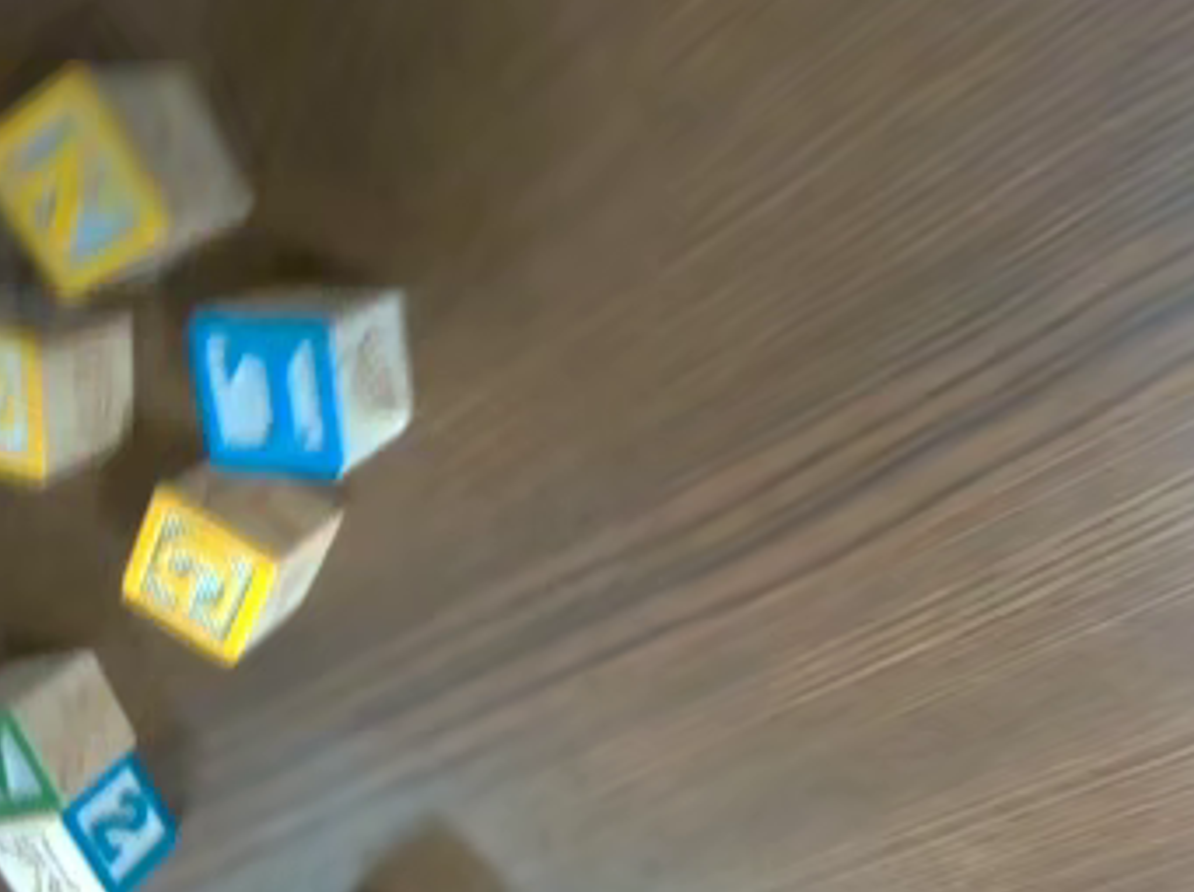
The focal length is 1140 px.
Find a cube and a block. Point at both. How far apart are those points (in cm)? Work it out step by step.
Cube: at (295, 348), depth ≈ 21.3 cm
Block: at (110, 173), depth ≈ 20.6 cm
Difference across the image ≈ 4.5 cm
Depth difference = 21.3 - 20.6 = 0.7 cm
Total distance = √(difference across the image² + depth difference²) = √(4.5² + 0.7²) = 4.6 cm
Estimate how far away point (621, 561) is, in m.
0.251
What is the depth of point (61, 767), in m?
0.284
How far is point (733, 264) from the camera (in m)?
0.219
